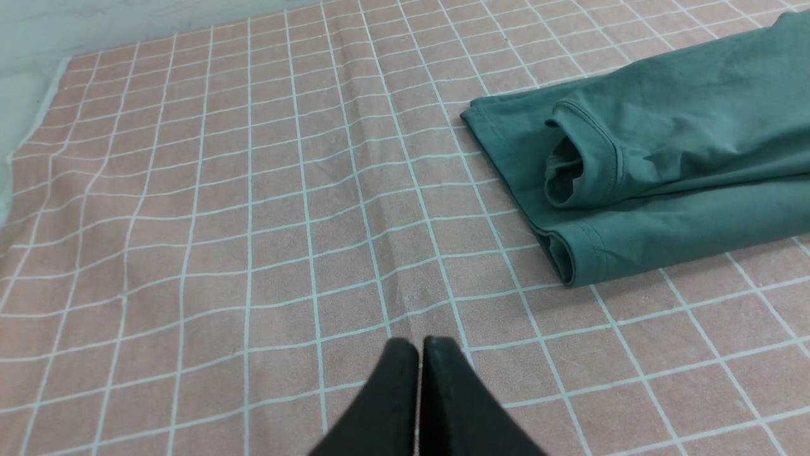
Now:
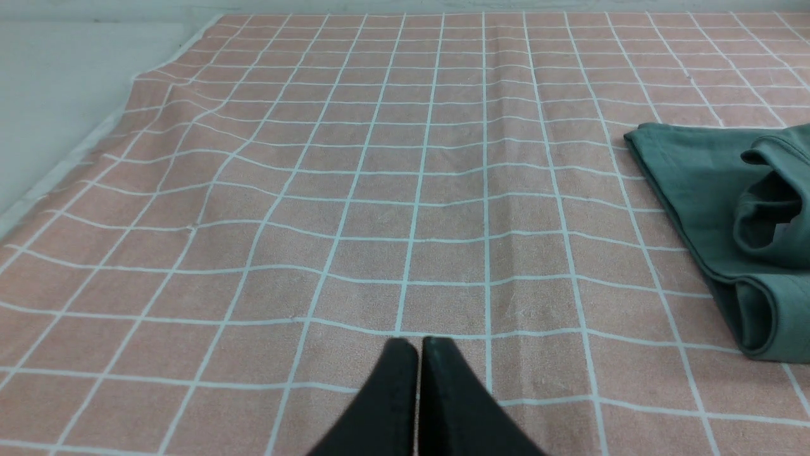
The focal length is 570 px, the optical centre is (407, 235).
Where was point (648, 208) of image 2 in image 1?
[487, 178]
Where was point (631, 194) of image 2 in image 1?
[472, 169]
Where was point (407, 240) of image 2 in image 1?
[308, 258]
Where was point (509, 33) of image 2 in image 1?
[349, 23]
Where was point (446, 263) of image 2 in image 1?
[342, 270]
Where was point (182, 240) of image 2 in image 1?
[117, 309]
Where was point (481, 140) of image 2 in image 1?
[347, 145]
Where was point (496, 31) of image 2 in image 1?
[337, 23]
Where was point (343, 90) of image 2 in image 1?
[213, 119]
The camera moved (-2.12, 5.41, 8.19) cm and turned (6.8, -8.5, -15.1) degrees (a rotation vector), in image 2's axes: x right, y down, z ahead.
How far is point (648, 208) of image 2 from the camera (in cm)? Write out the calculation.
In image 1: (487, 178)
Lens distortion: small
With the camera's turn undone = (487, 178) rotated by (-6.8, 8.5, 15.1) degrees = (578, 279)
Shift in y = 279 - 208 = 71 px
Pixels from centre = 279 - 235 = 44 px
Depth = (focal length * move down - pixels from centre * move ahead) / shift = (570 * 5.41 - 44 * 8.19) / 71 = (3083.7 - 360.36) / 71 = 2723.34 / 71 = 38.4 cm
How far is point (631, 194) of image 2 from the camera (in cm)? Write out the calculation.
In image 1: (472, 169)
Lens distortion: small
With the camera's turn undone = (472, 169) rotated by (-6.8, 8.5, 15.1) degrees = (565, 266)
Shift in y = 266 - 194 = 72 px
Pixels from centre = 266 - 235 = 31 px
Depth = (focal length * move down - pixels from centre * move ahead) / shift = (570 * 5.41 - 31 * 8.19) / 72 = (3083.7 - 253.89) / 72 = 2829.81 / 72 = 39.3 cm
